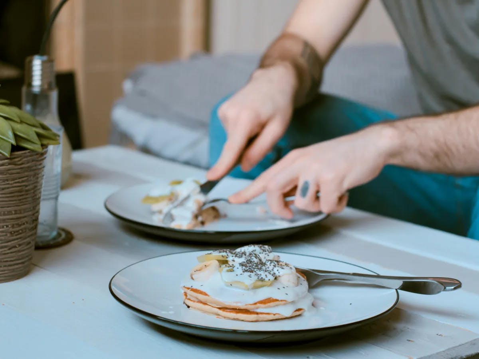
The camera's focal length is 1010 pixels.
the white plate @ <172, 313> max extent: 25.8 cm
